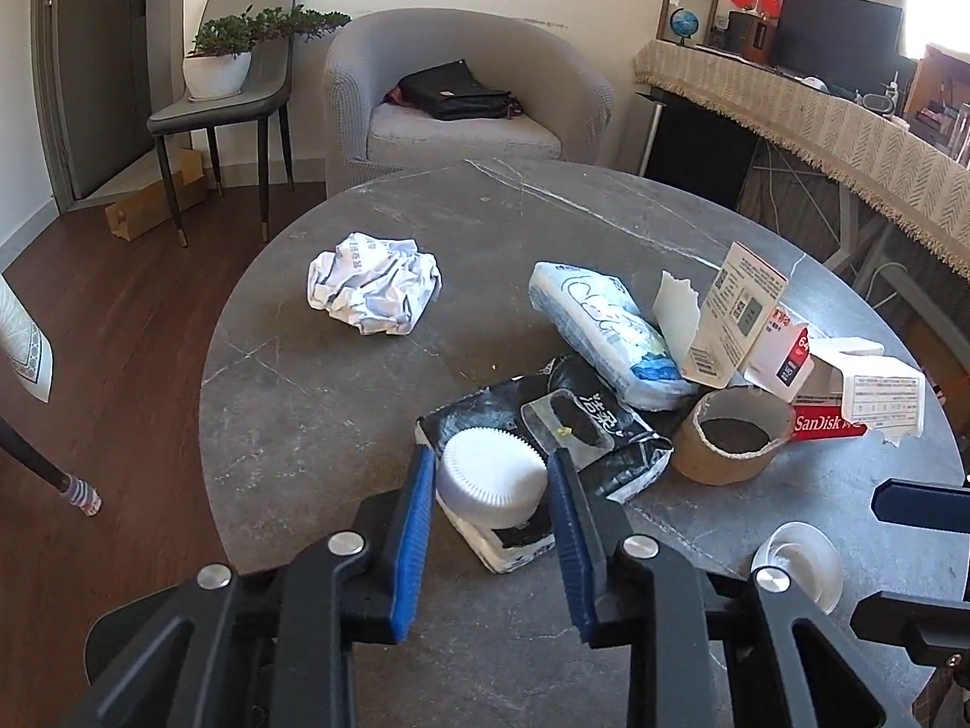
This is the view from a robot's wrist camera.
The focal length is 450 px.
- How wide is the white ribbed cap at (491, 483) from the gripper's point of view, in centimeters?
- I'd estimate 2.9cm.
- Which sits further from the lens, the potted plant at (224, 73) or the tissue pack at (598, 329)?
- The potted plant is farther.
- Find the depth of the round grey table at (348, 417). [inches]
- 6.4in or so.
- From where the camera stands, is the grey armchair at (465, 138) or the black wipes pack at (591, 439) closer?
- Pretty sure it's the black wipes pack.
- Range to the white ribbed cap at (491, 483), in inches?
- The depth is 4.5in.
